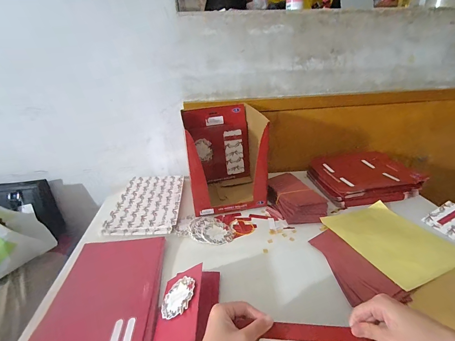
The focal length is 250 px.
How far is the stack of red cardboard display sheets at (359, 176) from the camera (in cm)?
75.0
